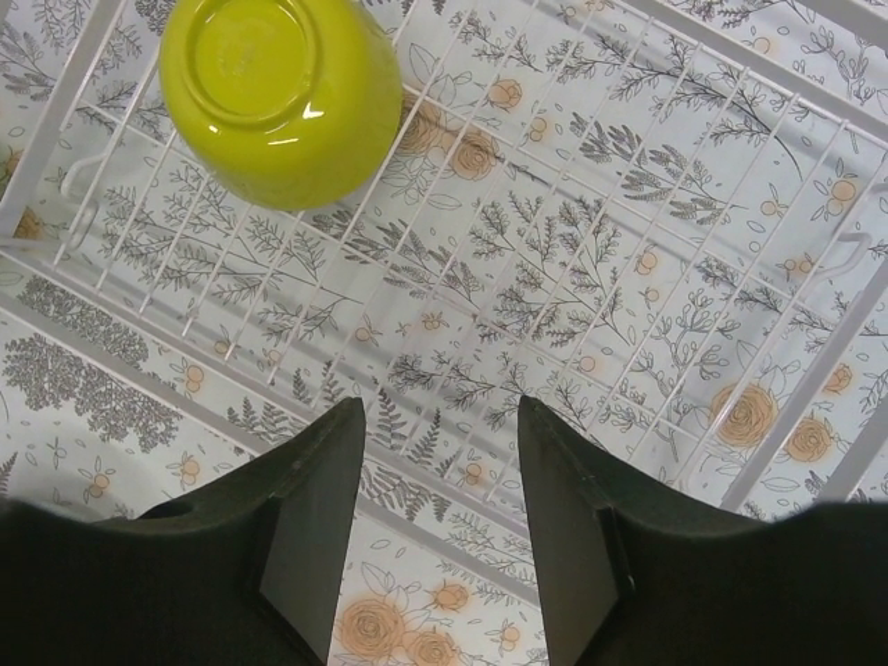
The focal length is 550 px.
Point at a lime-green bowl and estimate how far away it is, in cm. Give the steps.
Position in the image: (282, 89)
Edge pixels: (167, 105), (400, 105)
Size in the image = 400 − 167 = 233 px
Actual size ≈ 10.4 cm
Distance from the camera = focal length × actual size ÷ size in the image = 550 × 10.4 ÷ 233 = 24.5 cm
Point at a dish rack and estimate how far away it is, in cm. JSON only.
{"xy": [297, 368], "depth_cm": 33.3}
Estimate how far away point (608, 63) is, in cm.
30.7
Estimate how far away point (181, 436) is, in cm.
34.1
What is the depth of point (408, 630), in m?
0.345
